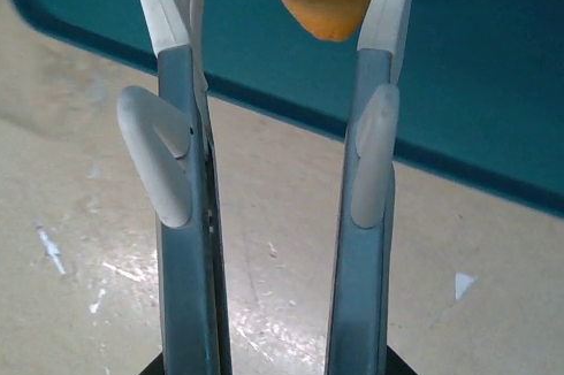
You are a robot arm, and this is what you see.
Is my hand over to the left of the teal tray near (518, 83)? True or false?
True
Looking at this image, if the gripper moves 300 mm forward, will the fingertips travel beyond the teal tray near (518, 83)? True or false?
True
